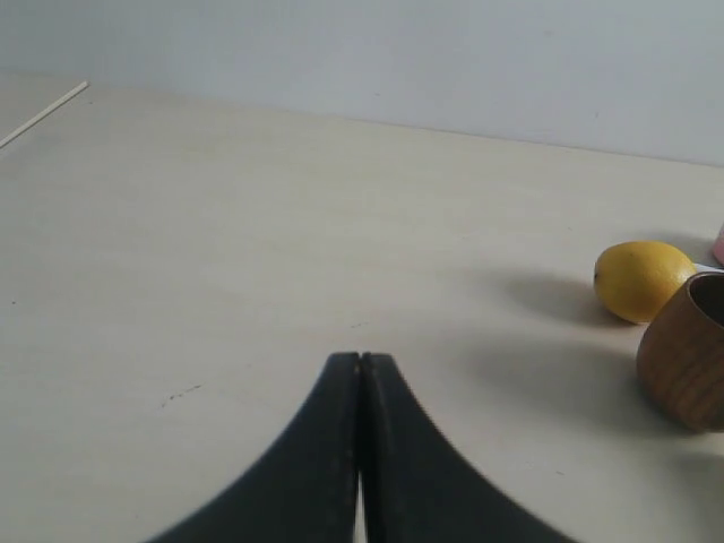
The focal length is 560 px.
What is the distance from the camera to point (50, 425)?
0.979 feet

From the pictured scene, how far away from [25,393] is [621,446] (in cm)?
33.8

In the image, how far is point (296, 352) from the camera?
357 mm

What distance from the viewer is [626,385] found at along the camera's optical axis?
36.2cm

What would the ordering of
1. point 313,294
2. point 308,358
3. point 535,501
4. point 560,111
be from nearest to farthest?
point 535,501 → point 308,358 → point 313,294 → point 560,111

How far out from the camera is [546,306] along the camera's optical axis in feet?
1.374

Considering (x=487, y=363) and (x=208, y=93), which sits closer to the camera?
(x=487, y=363)

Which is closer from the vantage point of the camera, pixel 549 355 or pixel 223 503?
pixel 223 503

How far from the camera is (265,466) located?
74 mm

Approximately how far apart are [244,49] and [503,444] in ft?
1.663

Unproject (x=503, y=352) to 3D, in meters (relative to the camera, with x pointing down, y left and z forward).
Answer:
(0.071, -0.097, 0.375)

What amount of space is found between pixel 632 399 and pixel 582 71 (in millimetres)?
397

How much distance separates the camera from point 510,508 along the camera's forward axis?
66mm

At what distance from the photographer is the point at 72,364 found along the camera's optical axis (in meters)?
0.332

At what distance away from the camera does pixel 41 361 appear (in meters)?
0.333

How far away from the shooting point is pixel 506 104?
64.5 centimetres

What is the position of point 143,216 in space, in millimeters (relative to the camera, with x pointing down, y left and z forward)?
(-25, 179, 463)

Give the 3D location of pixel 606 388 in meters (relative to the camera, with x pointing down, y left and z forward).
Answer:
(0.091, -0.157, 0.358)

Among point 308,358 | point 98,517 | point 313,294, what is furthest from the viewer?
point 313,294

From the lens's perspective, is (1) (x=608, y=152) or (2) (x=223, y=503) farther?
(1) (x=608, y=152)

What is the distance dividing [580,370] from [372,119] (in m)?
0.403

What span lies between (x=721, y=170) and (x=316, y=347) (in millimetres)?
555
